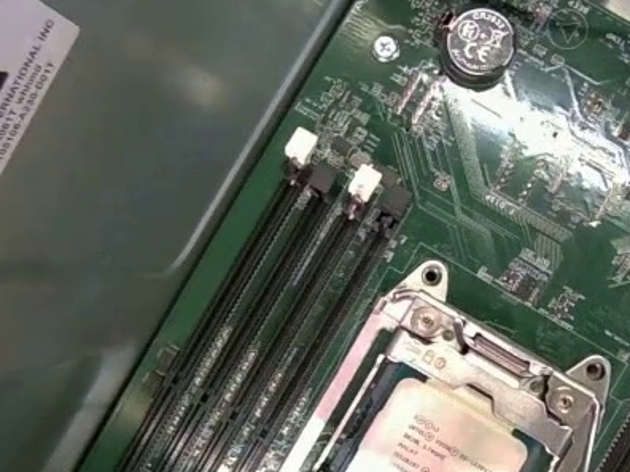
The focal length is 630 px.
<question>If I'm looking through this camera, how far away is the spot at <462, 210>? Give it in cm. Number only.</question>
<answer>19</answer>
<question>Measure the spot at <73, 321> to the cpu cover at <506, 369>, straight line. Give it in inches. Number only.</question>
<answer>5</answer>
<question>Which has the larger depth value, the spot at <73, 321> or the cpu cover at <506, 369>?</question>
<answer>cpu cover at <506, 369></answer>
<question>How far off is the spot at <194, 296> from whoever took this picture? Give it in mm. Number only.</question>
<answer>195</answer>
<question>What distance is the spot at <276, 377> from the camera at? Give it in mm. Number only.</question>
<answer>188</answer>
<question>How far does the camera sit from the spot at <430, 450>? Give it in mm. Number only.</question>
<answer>173</answer>
